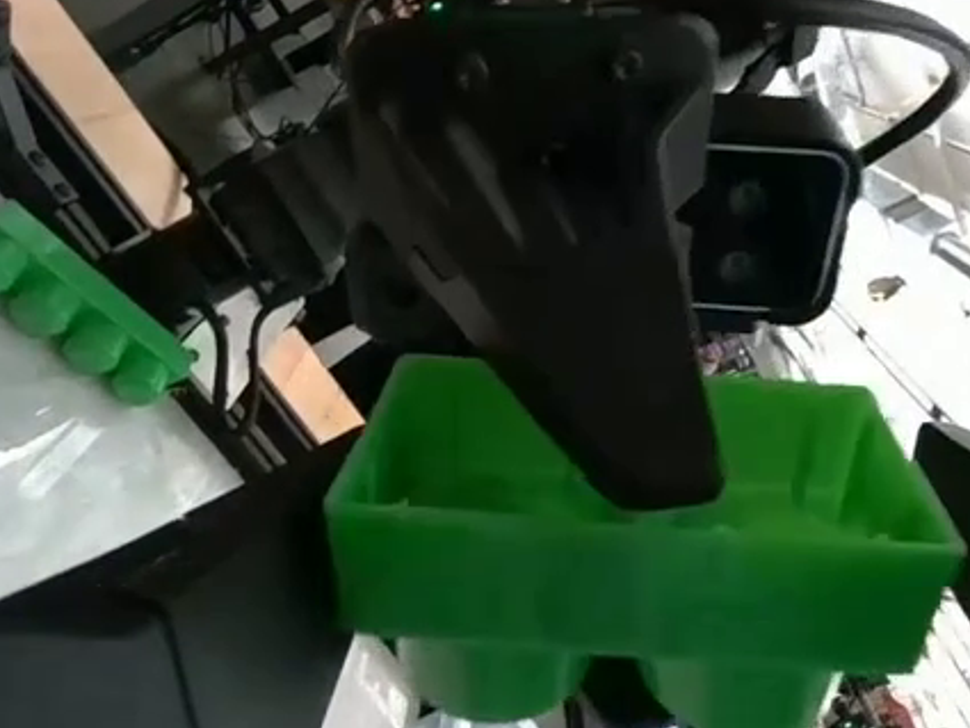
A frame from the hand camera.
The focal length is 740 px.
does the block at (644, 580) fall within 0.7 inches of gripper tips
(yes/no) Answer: no
